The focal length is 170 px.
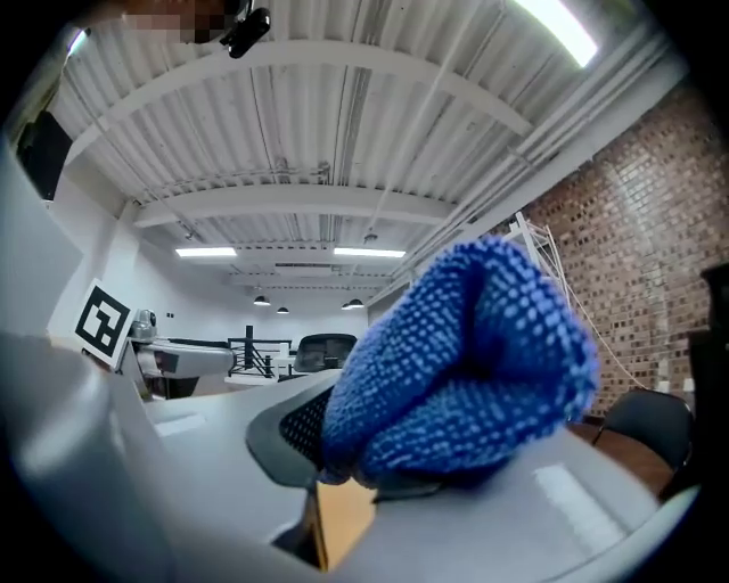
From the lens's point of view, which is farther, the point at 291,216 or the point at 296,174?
the point at 291,216

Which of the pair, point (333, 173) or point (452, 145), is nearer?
point (452, 145)

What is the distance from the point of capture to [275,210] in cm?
186.4

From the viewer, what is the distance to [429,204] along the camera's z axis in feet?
7.42

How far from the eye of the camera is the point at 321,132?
1.32m

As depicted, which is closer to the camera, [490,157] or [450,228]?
[490,157]

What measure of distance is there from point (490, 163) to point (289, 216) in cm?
294.9

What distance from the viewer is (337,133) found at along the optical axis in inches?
53.15

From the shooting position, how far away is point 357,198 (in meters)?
2.03

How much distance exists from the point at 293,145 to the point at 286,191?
0.57m

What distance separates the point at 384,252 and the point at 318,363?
2269 millimetres

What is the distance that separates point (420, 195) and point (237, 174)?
96.28 inches

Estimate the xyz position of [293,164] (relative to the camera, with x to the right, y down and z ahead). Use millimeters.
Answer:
(-824, -1394, 1644)

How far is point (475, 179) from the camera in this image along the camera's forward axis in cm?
187.4

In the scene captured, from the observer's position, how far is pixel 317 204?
189.2cm

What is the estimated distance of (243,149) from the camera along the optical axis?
1.31 m

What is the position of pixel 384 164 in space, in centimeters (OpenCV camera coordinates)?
(22.4, -142.3, 175.9)

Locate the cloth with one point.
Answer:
[467, 377]
